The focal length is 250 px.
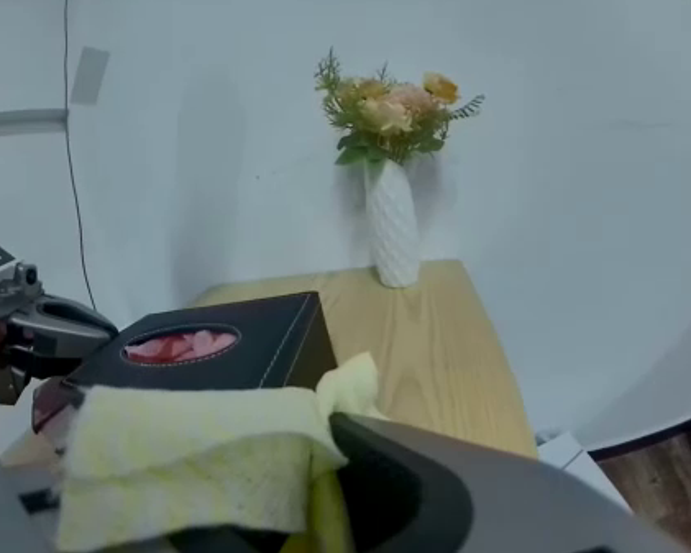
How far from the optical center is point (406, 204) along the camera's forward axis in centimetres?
33.8

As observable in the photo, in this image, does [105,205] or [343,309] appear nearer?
[343,309]

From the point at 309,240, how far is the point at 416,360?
359 millimetres

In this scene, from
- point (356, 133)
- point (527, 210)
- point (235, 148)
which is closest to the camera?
point (356, 133)

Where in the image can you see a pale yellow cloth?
[201, 473]

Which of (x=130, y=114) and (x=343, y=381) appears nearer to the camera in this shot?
(x=343, y=381)

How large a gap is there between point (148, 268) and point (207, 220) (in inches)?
13.29

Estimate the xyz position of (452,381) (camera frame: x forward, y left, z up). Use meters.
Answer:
(0.198, -0.094, -0.090)

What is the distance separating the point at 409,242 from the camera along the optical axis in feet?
1.16

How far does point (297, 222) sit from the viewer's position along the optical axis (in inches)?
20.18

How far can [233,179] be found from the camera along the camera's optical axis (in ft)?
1.69

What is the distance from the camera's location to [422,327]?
11.10 inches

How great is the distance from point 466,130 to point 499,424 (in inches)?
17.16

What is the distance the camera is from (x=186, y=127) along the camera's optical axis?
49.5 centimetres

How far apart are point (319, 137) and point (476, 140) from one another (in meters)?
0.28

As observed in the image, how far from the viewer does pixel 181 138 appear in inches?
19.97

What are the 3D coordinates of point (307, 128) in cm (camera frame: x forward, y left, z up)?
(44.3, 6.9, 28.9)

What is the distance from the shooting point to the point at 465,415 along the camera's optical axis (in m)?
0.16
